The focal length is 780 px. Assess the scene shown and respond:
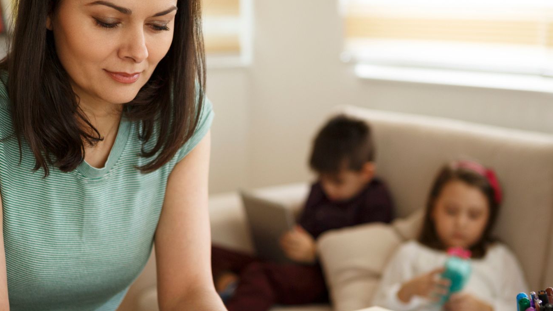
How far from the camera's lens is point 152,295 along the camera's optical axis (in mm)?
2390

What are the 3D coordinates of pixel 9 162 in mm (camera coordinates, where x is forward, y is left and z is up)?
(1143, 399, -10)

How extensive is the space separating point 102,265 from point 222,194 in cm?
278

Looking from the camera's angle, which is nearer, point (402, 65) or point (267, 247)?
point (267, 247)

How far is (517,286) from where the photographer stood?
215cm

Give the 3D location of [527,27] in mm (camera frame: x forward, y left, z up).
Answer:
(2825, -897, 457)

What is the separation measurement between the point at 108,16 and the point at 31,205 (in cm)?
32

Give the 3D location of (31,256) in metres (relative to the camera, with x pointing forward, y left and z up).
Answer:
(1.19, 0.38, -0.16)

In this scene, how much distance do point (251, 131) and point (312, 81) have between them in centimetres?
53

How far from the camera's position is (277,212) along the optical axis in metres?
2.49

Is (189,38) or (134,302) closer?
(189,38)

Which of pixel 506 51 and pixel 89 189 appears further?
pixel 506 51

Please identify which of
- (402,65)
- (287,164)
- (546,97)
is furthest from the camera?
(287,164)

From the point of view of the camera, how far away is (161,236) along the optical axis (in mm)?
1315

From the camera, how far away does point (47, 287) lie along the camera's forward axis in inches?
48.0

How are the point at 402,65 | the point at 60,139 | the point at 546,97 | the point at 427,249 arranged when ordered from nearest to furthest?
the point at 60,139 → the point at 427,249 → the point at 546,97 → the point at 402,65

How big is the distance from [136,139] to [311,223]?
140cm

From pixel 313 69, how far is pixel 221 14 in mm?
600

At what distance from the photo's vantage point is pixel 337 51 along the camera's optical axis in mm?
3575

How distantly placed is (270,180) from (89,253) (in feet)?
9.02

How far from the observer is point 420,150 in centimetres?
254

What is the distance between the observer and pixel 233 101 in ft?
13.2

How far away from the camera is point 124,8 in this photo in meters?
1.12
